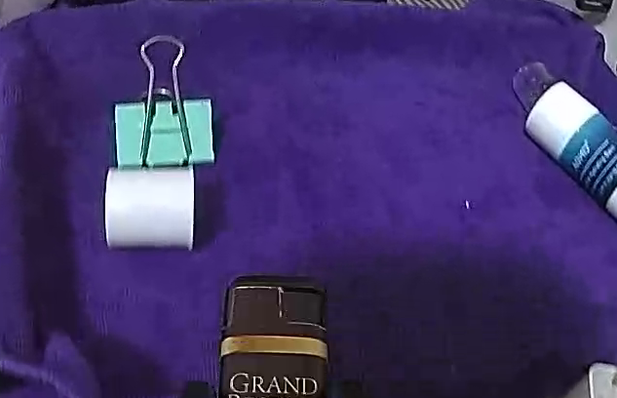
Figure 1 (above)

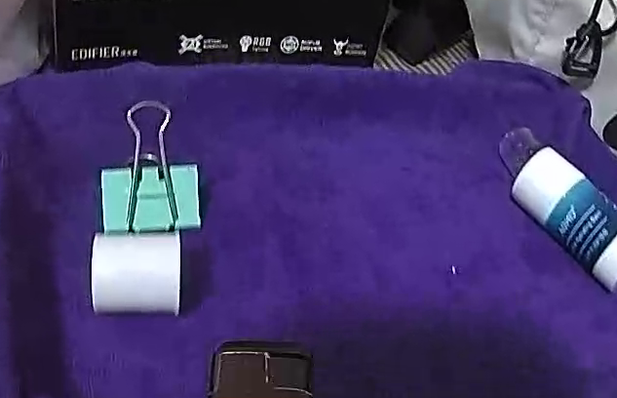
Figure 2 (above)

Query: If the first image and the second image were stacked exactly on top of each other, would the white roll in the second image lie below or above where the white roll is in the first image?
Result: below
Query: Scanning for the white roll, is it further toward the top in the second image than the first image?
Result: no
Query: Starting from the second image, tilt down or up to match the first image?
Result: down
